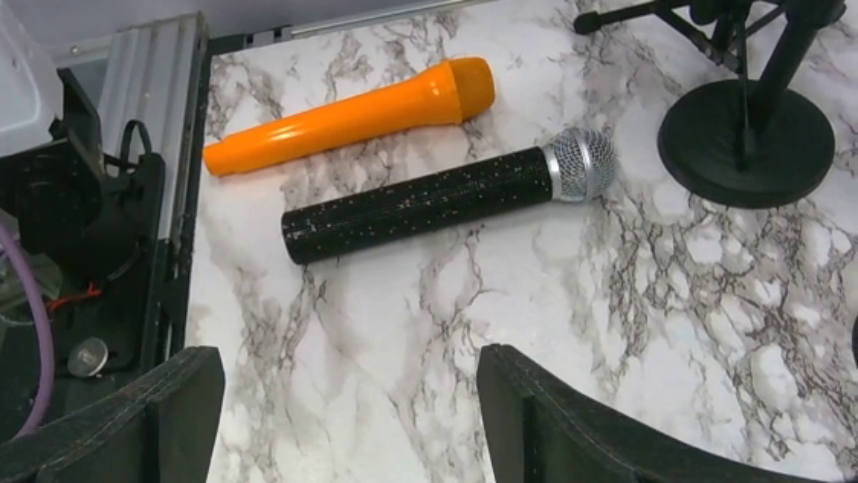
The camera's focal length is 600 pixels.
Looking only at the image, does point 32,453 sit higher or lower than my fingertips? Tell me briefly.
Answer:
Point 32,453 is lower in the image.
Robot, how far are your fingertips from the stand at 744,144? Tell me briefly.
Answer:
Looks like 36.2 cm.
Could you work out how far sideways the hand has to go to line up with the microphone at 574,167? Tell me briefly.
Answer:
About 13.9 cm right, I think.
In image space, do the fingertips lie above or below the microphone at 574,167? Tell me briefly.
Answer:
In the 2D image, the fingertips are below the microphone at 574,167.
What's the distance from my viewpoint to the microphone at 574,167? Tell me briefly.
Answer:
Somewhere near 39.0 cm.
